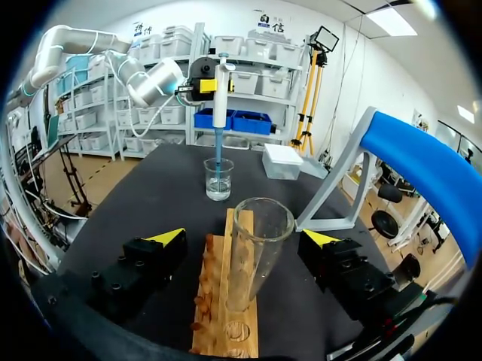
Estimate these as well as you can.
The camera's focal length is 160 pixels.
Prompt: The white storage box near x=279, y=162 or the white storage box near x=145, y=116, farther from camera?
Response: the white storage box near x=145, y=116

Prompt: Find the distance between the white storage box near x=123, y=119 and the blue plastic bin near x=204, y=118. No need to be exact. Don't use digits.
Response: forty-seven inches

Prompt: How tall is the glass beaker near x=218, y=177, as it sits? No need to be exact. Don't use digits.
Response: three inches

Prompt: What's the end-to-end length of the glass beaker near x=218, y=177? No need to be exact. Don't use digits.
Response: three inches

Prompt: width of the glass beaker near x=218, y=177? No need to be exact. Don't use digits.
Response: two inches

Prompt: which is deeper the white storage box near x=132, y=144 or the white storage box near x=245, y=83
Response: the white storage box near x=132, y=144

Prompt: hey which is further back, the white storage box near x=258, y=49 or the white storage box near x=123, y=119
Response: the white storage box near x=123, y=119

